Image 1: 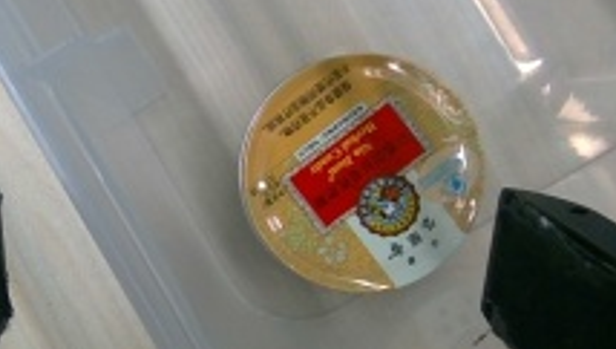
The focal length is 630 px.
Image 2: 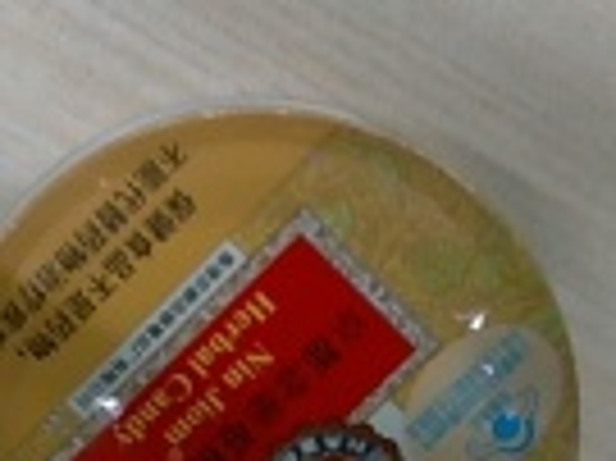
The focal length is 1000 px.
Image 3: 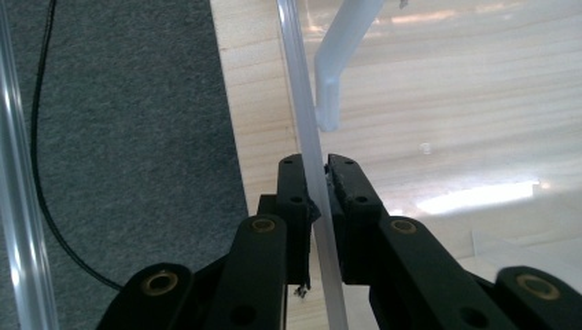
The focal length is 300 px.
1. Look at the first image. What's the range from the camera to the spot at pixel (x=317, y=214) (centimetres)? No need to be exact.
18 centimetres.
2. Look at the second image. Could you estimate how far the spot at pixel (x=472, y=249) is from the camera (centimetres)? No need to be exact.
11 centimetres.
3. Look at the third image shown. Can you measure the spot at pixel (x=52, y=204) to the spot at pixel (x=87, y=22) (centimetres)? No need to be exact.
49 centimetres.
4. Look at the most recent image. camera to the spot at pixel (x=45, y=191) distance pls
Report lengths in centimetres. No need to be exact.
78 centimetres.
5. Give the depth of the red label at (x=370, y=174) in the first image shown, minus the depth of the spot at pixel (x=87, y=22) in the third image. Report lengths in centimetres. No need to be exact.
-59 centimetres.
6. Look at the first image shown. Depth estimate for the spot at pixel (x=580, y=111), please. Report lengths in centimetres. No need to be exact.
22 centimetres.
